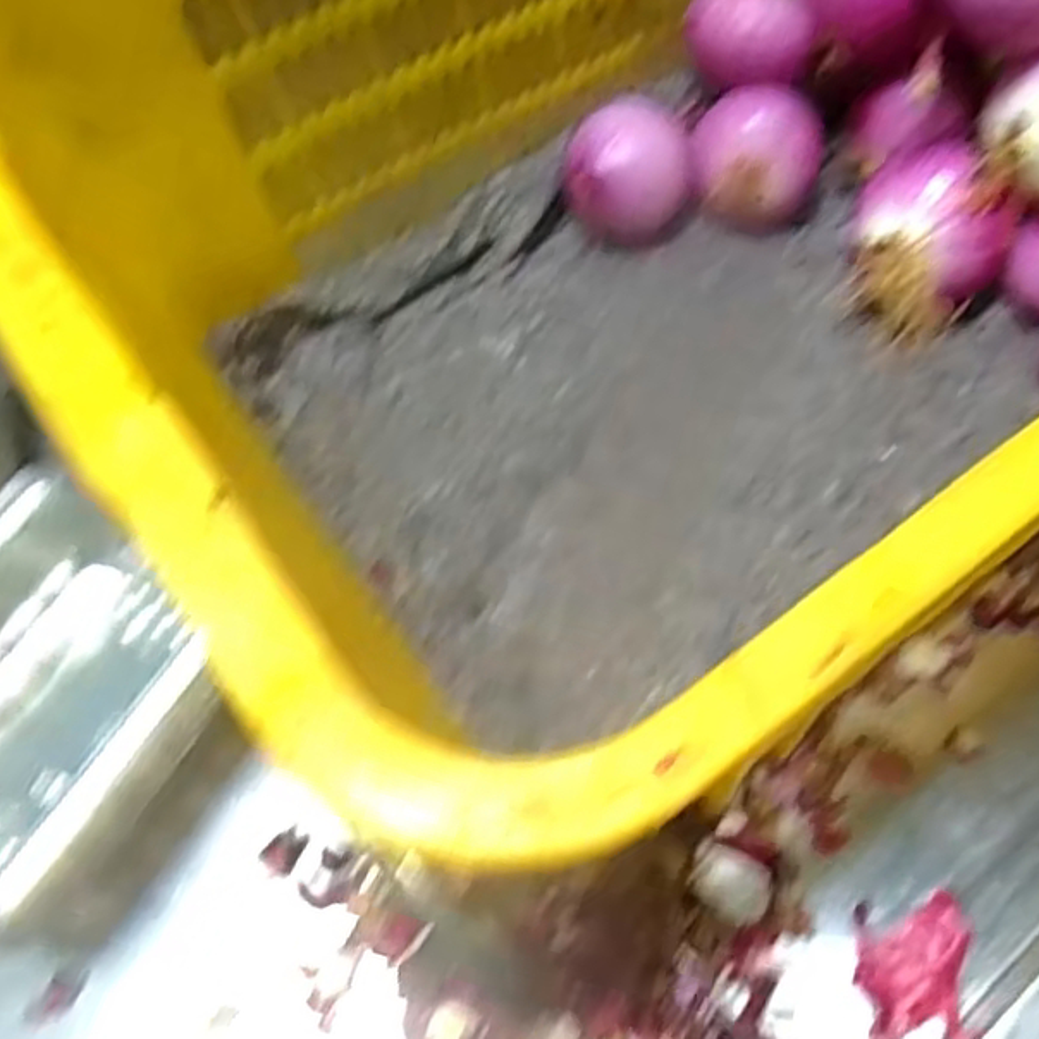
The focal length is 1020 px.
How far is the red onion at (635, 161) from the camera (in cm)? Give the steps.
Opposite edges: (626, 95), (626, 247)
Real size ≈ 9.3 cm
Apparent size = 247 - 95 = 152 px
Depth = focal length · real size / apparent size = 1020 · 9.3 / 152 = 62.4 cm
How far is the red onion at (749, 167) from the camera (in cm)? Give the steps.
Opposite edges: (758, 84), (758, 232)
Real size ≈ 9.2 cm
Apparent size = 232 - 84 = 148 px
Depth = focal length · real size / apparent size = 1020 · 9.2 / 148 = 63.4 cm
